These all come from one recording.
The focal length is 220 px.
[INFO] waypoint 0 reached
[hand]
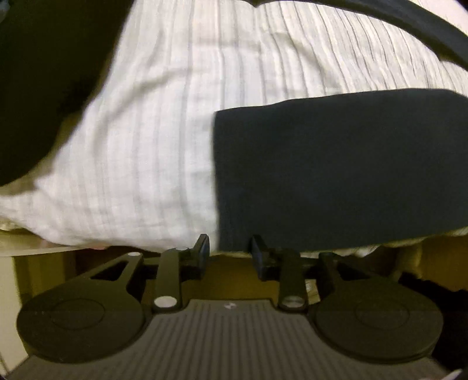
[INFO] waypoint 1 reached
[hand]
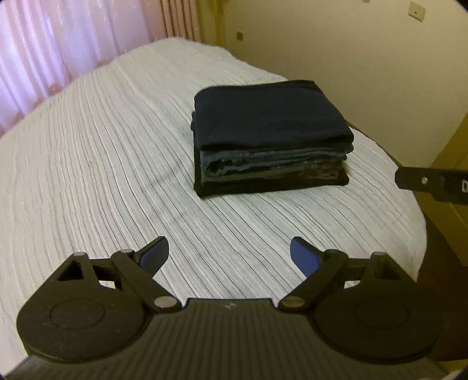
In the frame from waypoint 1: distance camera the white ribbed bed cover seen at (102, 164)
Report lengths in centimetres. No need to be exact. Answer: 51 cm.
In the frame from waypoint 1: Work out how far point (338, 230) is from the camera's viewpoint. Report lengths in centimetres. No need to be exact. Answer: 40 cm.
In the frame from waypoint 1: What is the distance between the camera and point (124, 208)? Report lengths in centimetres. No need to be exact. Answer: 44 cm.
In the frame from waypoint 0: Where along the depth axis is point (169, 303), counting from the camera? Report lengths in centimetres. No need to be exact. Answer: 6 cm.
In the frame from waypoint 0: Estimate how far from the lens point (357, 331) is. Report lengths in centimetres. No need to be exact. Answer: 4 cm.
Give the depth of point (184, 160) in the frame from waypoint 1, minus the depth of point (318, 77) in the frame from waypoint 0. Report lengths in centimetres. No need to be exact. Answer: 30 cm.
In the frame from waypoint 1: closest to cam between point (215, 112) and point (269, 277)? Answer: Point (269, 277).
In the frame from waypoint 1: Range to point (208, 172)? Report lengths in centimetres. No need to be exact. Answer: 43 cm.
